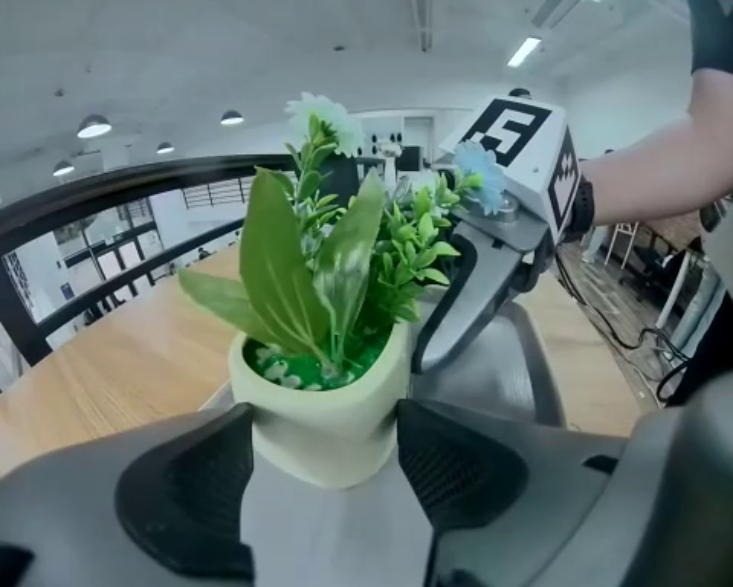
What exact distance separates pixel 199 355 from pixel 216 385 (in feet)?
0.20

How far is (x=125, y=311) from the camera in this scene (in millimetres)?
286

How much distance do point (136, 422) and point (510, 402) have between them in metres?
0.35

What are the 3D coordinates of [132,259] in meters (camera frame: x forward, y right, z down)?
(4.399, -6.485, -0.996)

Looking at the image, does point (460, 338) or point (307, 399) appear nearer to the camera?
point (307, 399)

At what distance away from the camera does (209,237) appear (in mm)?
626

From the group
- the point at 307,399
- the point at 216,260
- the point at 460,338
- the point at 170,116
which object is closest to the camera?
the point at 307,399

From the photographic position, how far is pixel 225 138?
4.57m

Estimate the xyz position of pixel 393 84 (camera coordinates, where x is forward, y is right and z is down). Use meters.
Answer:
(4.094, 0.784, -4.542)

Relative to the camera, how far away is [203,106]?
148.52 inches

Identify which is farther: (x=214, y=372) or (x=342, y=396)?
(x=214, y=372)

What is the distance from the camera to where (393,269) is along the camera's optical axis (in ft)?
0.36

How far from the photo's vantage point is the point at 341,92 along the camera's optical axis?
13.732 feet

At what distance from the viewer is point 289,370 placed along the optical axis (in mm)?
90

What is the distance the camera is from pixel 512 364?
0.22 m

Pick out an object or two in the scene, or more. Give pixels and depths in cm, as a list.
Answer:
- cream pot (319, 418): 7.7 cm

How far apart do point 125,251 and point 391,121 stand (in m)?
8.36

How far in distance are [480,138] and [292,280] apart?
14.8cm
